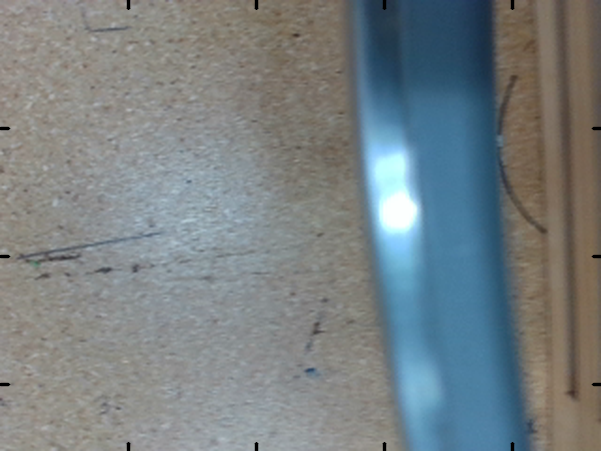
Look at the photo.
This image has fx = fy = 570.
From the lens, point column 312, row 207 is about 10.1 inches away.
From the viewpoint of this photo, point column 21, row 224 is 9.4 inches away.
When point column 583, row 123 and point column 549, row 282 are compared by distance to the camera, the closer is point column 583, row 123.
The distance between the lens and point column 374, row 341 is 10.7 inches.
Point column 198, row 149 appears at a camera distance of 9.6 inches.
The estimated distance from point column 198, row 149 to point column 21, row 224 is 3.1 inches.
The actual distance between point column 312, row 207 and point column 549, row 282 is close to 4.8 inches.
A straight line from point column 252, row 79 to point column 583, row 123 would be 5.3 inches long.
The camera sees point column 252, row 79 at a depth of 9.5 inches.
